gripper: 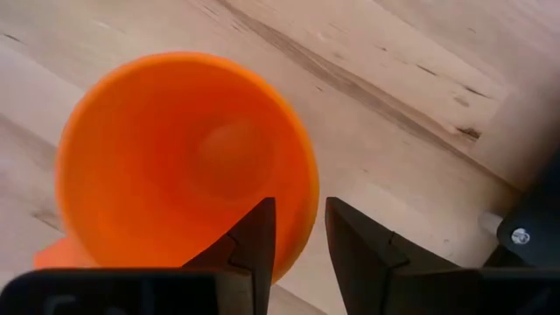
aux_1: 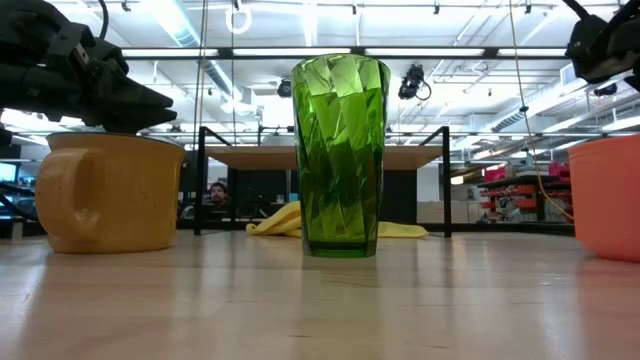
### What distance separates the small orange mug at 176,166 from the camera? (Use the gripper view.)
0.167 m

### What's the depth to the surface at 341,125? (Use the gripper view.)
0.181 m

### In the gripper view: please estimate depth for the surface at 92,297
0.036 m

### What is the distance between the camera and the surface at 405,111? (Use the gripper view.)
0.180 m

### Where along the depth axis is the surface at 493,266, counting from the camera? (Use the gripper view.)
0.187 m

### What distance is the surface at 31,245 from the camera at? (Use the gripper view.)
0.191 m

